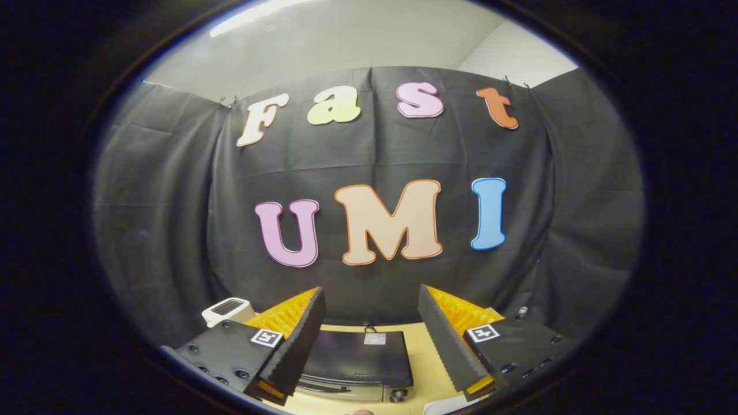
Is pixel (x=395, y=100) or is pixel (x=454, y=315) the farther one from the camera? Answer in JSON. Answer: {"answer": "pixel (x=395, y=100)"}
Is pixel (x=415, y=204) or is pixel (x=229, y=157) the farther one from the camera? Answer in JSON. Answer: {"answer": "pixel (x=229, y=157)"}
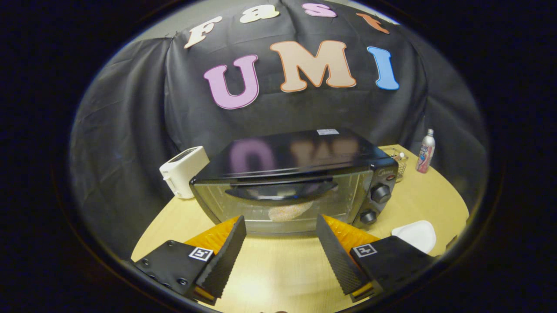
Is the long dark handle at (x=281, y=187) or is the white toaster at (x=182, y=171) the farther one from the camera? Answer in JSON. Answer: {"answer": "white toaster"}
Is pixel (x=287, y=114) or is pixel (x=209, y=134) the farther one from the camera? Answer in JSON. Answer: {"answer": "pixel (x=209, y=134)"}
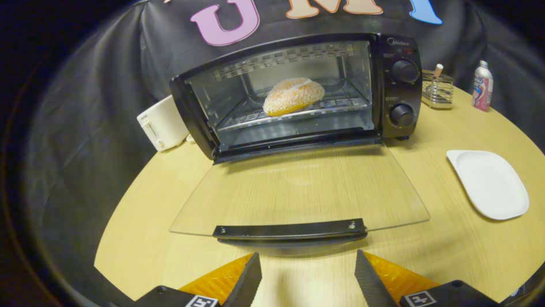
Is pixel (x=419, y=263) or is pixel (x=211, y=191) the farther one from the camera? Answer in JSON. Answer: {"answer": "pixel (x=211, y=191)"}
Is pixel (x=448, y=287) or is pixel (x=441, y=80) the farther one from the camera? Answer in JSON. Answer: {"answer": "pixel (x=441, y=80)"}
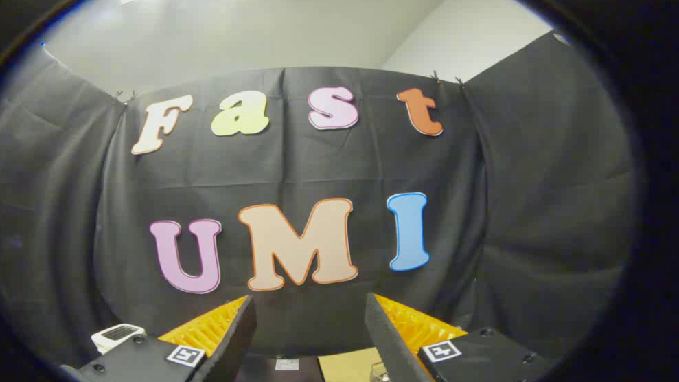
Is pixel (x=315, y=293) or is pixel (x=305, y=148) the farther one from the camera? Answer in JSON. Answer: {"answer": "pixel (x=305, y=148)"}
